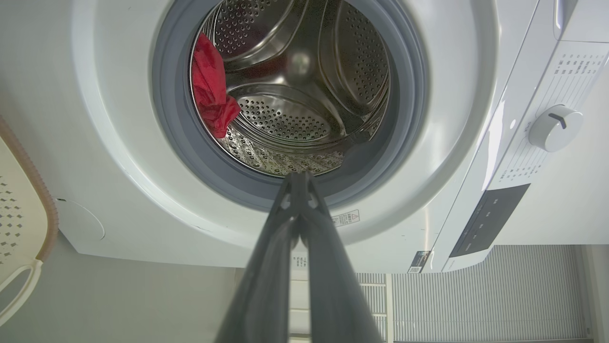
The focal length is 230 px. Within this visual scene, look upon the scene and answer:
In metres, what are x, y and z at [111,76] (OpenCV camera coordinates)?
(-0.242, -0.113, 0.288)

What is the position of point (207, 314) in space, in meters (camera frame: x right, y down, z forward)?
(-0.471, 0.739, 1.143)

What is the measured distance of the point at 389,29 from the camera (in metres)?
0.25

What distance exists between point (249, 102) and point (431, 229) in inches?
22.30

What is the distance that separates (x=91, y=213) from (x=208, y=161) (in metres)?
0.24

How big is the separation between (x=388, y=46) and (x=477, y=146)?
0.580ft

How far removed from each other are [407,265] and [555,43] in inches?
14.97

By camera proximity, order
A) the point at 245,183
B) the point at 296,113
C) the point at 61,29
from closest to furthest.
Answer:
the point at 61,29 → the point at 245,183 → the point at 296,113

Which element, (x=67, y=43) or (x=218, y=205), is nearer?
(x=67, y=43)

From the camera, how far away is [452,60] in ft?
0.85

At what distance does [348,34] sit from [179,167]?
50.0 cm

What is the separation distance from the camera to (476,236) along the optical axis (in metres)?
0.40

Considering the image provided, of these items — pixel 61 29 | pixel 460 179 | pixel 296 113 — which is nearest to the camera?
pixel 61 29

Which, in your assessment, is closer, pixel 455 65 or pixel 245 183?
pixel 455 65

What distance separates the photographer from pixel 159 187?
0.38m

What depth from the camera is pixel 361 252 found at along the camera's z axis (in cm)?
41.3

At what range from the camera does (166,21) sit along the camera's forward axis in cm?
25.3

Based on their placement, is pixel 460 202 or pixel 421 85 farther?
pixel 460 202

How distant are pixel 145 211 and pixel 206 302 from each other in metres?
0.97

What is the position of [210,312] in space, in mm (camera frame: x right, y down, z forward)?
(-467, 740, 1164)

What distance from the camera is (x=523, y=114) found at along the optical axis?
0.28 meters

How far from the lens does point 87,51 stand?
265 millimetres

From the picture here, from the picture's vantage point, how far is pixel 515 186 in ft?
1.14
